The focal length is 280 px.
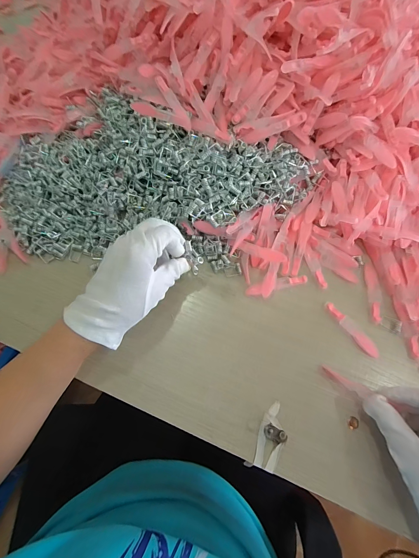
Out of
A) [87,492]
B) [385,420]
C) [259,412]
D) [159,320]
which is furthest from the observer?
[87,492]

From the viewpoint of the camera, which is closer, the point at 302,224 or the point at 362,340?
the point at 362,340

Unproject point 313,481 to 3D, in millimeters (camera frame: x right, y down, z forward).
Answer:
(101, 196, 267)

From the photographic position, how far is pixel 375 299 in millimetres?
329

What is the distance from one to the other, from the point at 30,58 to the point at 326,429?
0.614 metres

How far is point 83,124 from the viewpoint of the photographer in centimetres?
37.7

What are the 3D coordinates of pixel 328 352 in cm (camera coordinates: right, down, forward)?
(13.4, 8.3, 31.0)

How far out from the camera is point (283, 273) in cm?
34.1

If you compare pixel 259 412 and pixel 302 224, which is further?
pixel 302 224

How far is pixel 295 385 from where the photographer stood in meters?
0.298

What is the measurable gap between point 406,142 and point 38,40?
0.531 metres

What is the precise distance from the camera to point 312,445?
27.7 centimetres

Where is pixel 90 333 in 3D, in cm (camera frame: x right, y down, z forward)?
(-10.9, 5.0, 25.4)

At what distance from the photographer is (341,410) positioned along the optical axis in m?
0.288

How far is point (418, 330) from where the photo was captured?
312 millimetres

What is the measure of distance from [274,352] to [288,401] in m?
0.052

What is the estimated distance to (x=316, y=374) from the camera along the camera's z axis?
30.1 centimetres

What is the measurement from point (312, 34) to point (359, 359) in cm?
38.3

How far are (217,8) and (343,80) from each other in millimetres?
180

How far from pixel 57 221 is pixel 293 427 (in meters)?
0.369

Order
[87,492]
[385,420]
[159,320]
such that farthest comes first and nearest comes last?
[87,492] → [159,320] → [385,420]

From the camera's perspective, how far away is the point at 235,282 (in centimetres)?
34.6

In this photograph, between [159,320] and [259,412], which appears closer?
[259,412]
